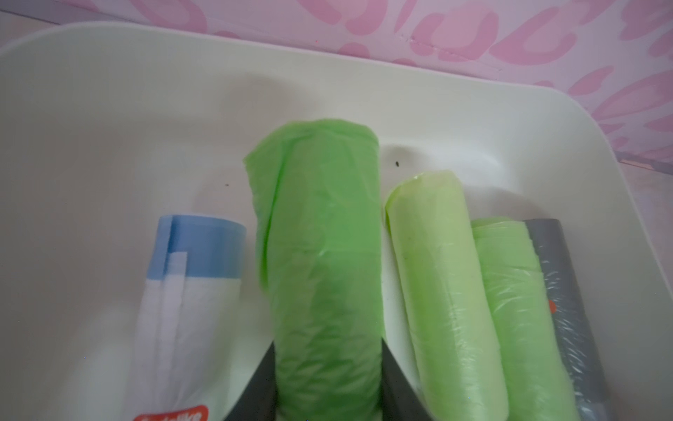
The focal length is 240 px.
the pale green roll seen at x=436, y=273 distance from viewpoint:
152 mm.
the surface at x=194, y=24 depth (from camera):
203 mm.
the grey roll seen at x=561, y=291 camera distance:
178 mm.
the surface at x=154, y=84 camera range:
123 mm.
